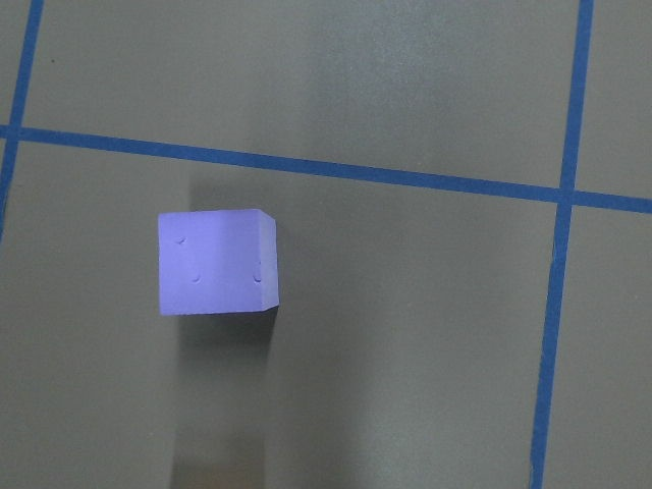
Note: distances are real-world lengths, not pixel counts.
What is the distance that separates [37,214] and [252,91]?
7.18 inches

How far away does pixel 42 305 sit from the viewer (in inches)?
13.41

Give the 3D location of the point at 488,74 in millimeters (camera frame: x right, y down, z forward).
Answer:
(115, -119, 334)

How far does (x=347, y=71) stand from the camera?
339 mm

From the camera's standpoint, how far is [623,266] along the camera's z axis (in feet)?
1.051

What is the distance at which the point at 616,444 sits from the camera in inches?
12.35

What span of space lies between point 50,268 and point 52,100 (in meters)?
0.126

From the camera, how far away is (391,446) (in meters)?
0.321

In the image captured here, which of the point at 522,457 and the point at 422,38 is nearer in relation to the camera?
the point at 522,457

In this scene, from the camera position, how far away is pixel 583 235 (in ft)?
1.060

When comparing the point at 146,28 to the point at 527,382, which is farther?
the point at 146,28

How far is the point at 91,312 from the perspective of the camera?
0.338m

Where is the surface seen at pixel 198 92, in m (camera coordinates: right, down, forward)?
(-0.094, -0.110, 0.344)

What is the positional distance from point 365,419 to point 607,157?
9.73 inches

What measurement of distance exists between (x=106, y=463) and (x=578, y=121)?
40.9 centimetres

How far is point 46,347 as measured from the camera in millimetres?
339

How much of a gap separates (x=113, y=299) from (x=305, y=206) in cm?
15.3

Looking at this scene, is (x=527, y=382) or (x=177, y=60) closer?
(x=527, y=382)

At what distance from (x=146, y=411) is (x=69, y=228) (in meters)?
0.143

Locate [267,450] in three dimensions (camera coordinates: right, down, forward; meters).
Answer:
(-0.041, 0.144, 0.325)

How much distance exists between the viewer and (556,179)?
12.86 inches
